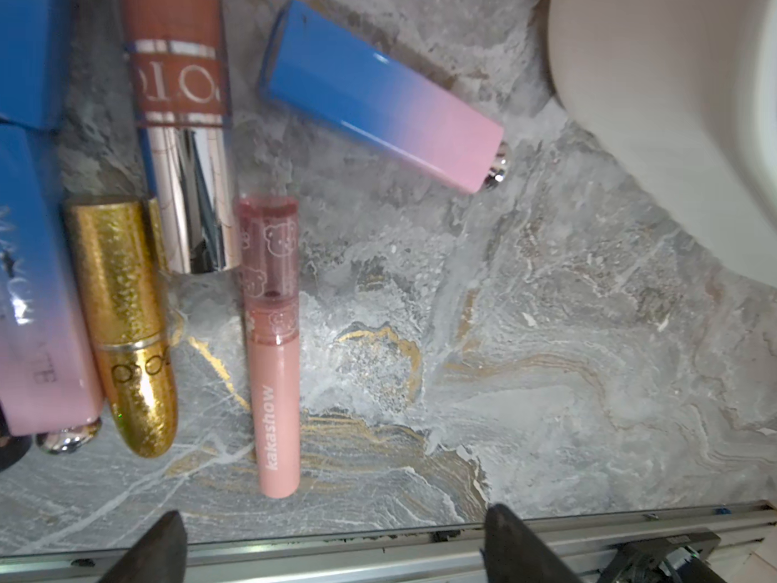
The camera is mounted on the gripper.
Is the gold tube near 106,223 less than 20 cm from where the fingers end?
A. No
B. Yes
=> B
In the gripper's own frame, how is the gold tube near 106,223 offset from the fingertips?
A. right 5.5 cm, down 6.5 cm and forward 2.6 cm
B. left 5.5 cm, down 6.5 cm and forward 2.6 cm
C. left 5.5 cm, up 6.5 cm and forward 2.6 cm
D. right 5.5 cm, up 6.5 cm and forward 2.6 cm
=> C
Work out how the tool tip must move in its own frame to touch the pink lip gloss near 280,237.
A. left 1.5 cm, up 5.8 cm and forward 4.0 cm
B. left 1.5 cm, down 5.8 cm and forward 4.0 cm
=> A
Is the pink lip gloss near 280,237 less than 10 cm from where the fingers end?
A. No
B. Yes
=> B
